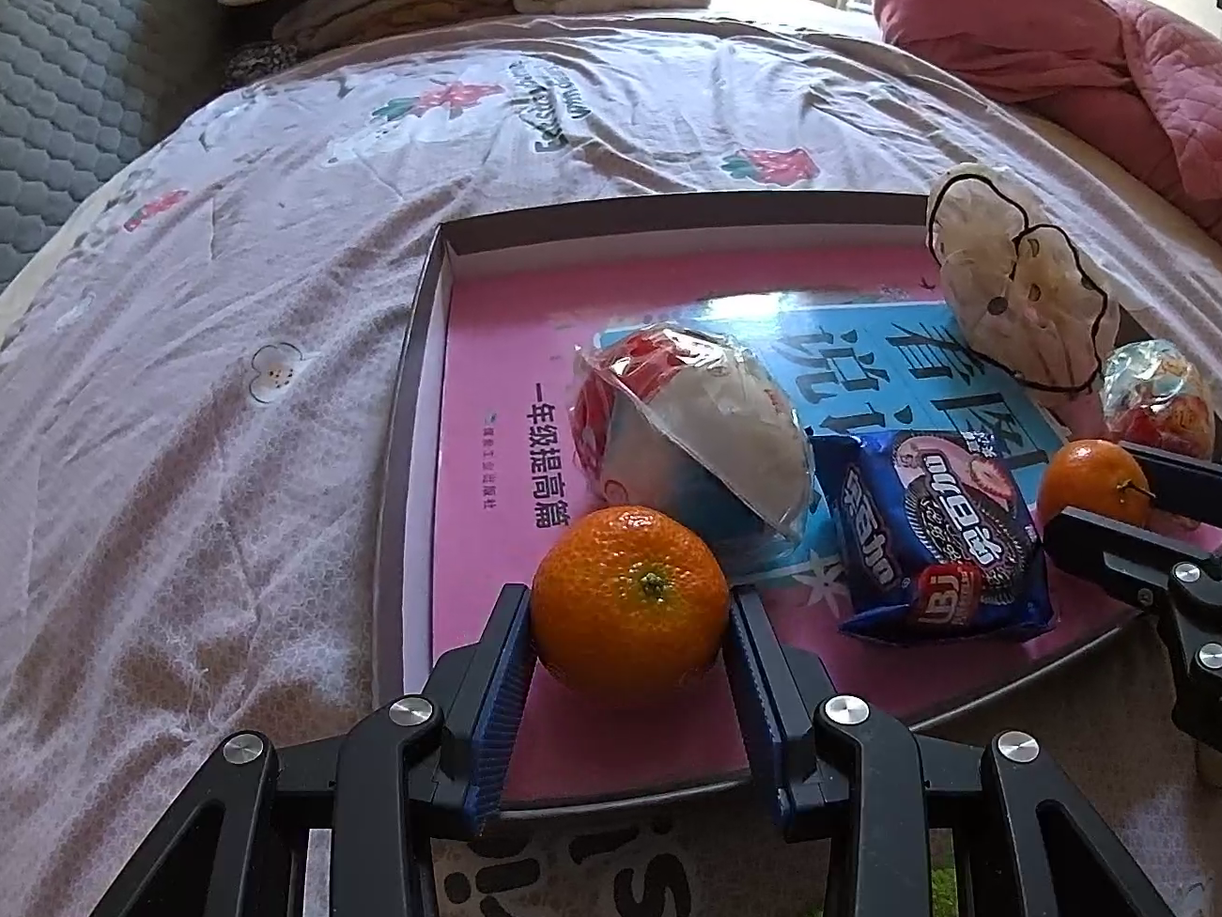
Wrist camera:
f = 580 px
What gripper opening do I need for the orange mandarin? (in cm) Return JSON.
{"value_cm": 3.7}
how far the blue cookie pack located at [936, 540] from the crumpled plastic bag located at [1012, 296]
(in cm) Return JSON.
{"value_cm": 13.7}
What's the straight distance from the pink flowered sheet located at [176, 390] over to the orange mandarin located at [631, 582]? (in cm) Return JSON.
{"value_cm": 22.4}
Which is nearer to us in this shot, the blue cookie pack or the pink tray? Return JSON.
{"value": "blue cookie pack"}
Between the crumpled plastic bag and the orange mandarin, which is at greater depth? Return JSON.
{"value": "crumpled plastic bag"}
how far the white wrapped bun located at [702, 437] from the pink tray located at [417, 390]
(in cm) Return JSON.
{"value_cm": 9.7}
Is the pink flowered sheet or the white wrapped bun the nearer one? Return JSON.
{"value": "white wrapped bun"}
